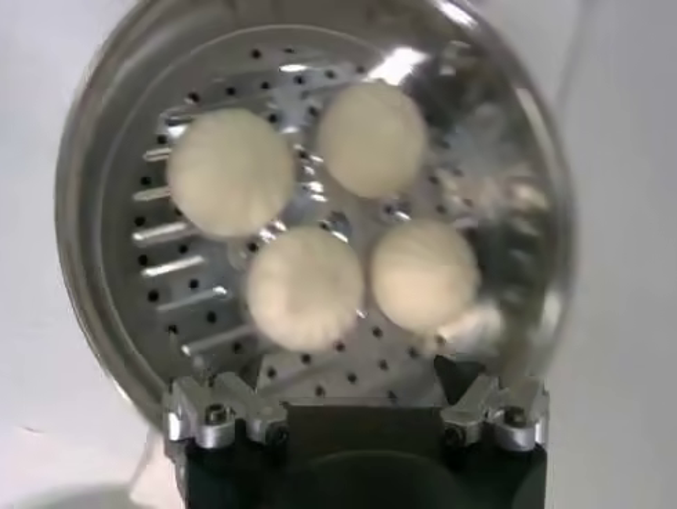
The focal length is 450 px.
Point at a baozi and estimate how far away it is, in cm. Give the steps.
Position in the image: (304, 285)
Opposite edges: (267, 335), (345, 242)
Apparent size = sqrt((345 - 267)^2 + (335 - 242)^2) = 121 px
Physical size: about 7.3 cm
Depth = focal length * physical size / apparent size = 450 * 7.3 / 121 = 27.1 cm
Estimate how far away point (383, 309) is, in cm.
29.7
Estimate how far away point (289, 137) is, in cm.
30.8
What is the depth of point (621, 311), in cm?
48.7
